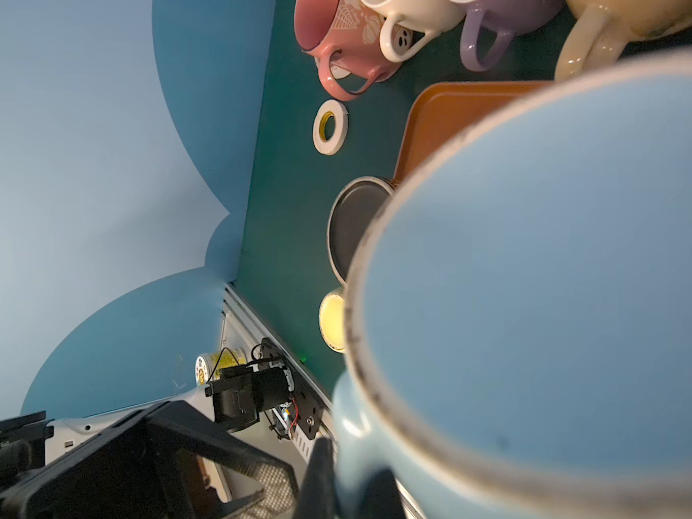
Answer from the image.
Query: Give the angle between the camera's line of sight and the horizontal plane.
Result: Around 42 deg
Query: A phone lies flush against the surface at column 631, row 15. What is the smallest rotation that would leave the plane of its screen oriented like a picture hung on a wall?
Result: Around 15 deg
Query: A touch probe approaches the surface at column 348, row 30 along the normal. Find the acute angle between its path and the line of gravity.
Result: Around 82 deg
